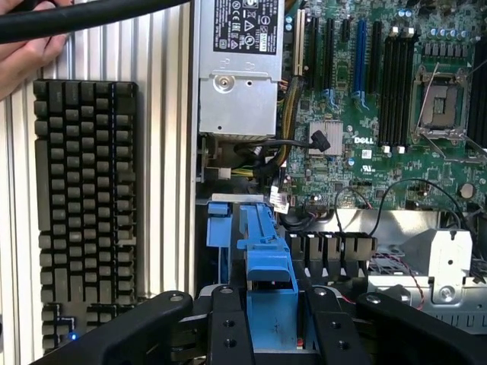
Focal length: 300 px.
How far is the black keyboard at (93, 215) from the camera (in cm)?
37.7
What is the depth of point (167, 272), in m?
0.416
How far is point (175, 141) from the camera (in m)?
0.403
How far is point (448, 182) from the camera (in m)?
0.414
